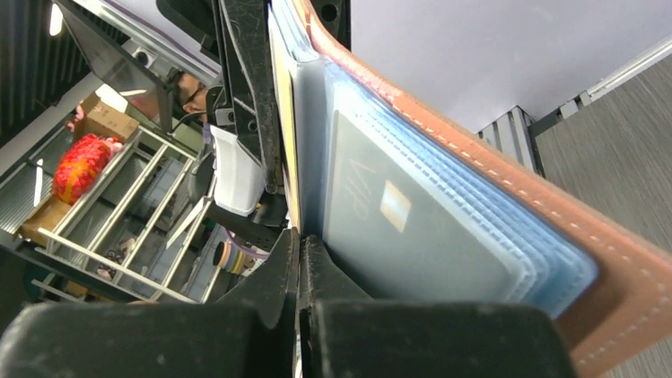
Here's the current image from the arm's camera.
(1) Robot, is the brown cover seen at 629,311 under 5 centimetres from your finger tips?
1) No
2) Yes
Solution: 1) No
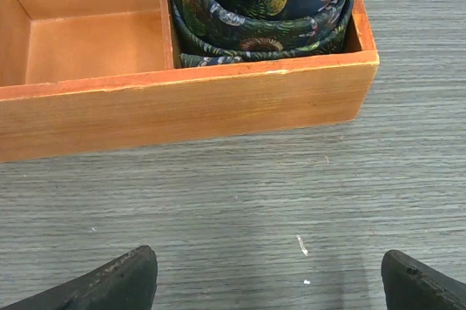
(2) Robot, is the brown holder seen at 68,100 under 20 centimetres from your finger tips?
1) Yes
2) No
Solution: 1) Yes
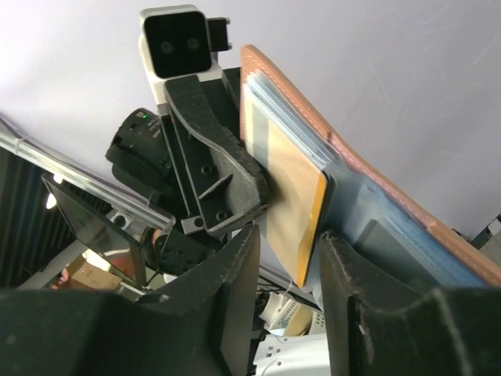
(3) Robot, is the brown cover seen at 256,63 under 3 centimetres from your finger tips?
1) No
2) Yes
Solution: 1) No
